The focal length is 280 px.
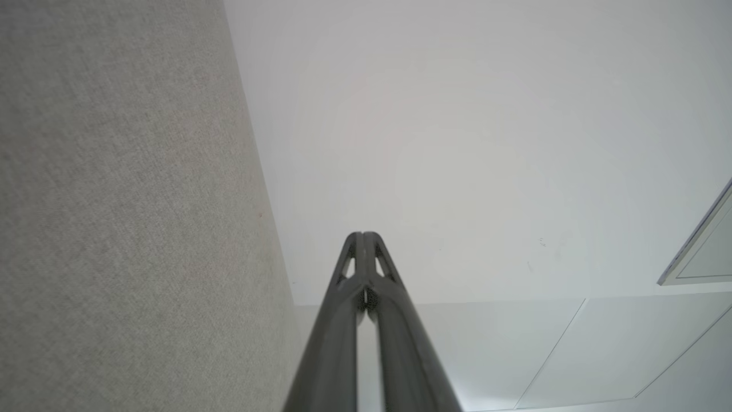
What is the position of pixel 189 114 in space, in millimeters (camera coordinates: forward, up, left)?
(234, 68, 148)

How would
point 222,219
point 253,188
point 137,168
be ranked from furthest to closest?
point 253,188
point 222,219
point 137,168

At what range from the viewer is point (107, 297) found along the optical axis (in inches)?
6.04

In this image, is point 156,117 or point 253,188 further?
point 253,188

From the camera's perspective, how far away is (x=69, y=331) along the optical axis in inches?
5.20

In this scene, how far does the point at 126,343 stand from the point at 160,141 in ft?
0.438

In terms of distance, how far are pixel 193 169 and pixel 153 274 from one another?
0.089 meters

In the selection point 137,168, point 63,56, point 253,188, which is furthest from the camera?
point 253,188

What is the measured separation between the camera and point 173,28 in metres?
0.217

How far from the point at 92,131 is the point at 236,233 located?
0.589 feet

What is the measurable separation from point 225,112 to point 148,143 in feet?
0.404

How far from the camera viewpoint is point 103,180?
154 millimetres

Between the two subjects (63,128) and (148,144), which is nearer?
(63,128)

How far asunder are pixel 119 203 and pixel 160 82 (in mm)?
96

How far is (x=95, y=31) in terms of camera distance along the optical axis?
0.491ft

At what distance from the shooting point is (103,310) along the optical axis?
0.493 feet

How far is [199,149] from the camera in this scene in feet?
0.806

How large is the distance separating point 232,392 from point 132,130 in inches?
10.73

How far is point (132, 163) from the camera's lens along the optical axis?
0.174 meters

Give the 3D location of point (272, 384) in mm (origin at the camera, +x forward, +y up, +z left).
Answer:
(403, -276, 135)

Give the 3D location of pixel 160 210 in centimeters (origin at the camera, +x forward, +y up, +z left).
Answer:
(19.6, -1.1, 14.5)

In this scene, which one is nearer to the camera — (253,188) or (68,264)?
(68,264)

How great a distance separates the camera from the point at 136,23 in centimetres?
18.0
